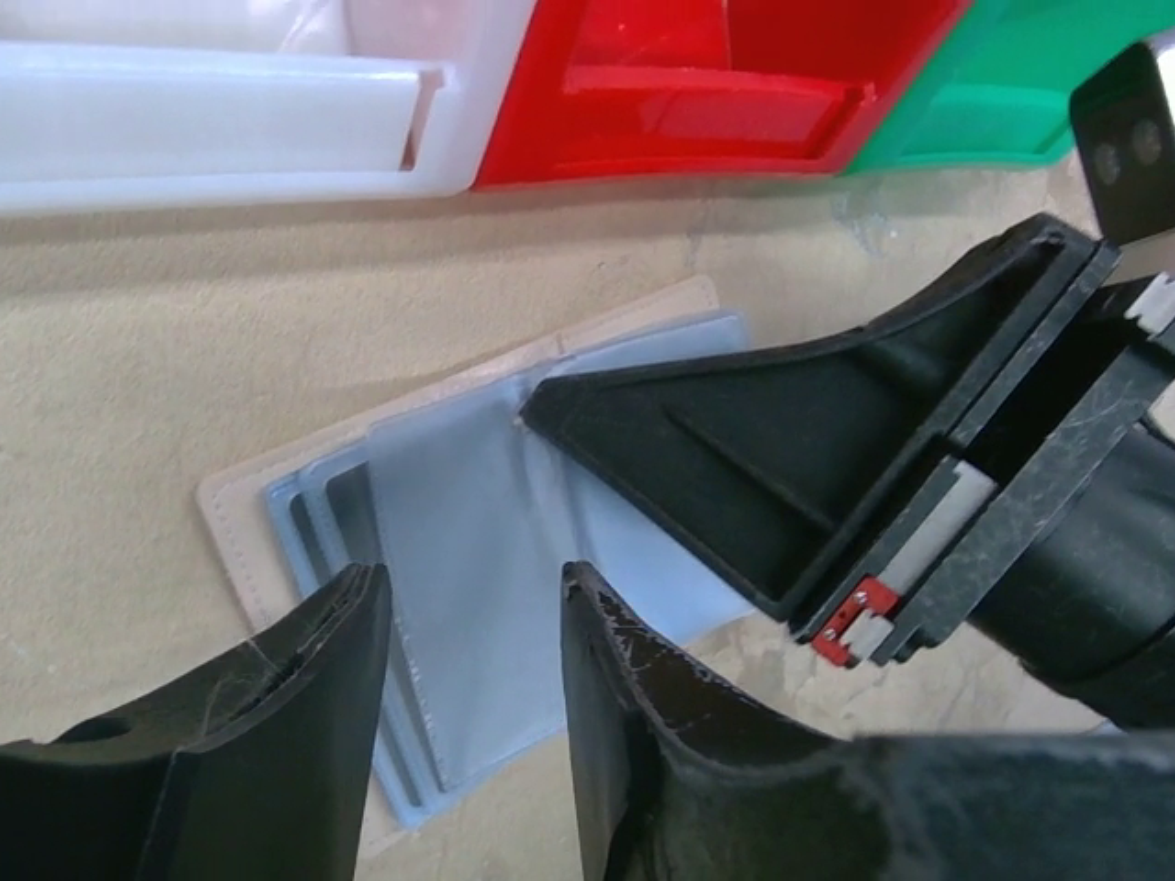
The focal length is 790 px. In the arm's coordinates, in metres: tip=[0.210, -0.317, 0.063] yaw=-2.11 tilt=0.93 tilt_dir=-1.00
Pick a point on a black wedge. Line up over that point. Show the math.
Black wedge: pixel (751, 441)
Spot straight below the gripper: (370, 544)
Gap right in the picture ≈ 0.073 m
Gap up in the picture ≈ 0.026 m
Picture right, in the arm's axes = (cos(yaw), sin(yaw)) = (cos(-2.11), sin(-2.11)) = (-0.513, -0.858)
Picture up, in the arm's axes = (-sin(yaw), cos(yaw)) = (0.858, -0.513)
Move = gap right × picture right + gap up × picture up = 0.073 × (-0.513, -0.858) + 0.026 × (0.858, -0.513) = (-0.015, -0.076) m
Target = tip + move = (0.210, -0.317) + (-0.015, -0.076) = (0.195, -0.393) m
Length of the move = √((-0.015)² + (-0.076)²) = 0.077 m
Lined up before moving (within 0.02 m)? 0.077 ≥ 0.02, so no
